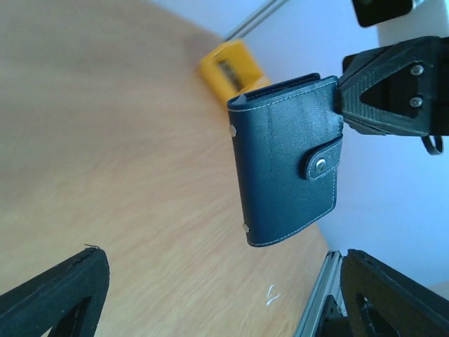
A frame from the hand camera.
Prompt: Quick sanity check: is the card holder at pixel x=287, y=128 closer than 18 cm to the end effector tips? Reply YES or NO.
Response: YES

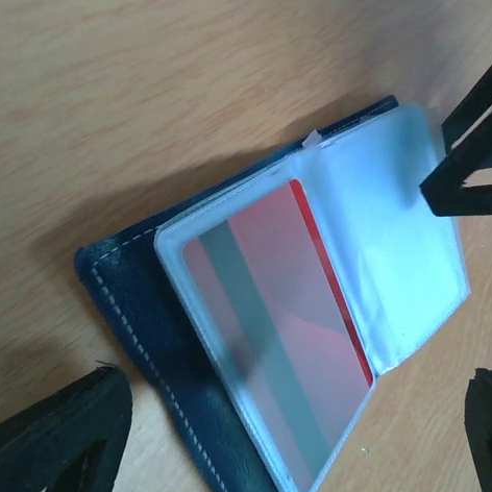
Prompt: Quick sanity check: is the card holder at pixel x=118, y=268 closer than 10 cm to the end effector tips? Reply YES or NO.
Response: YES

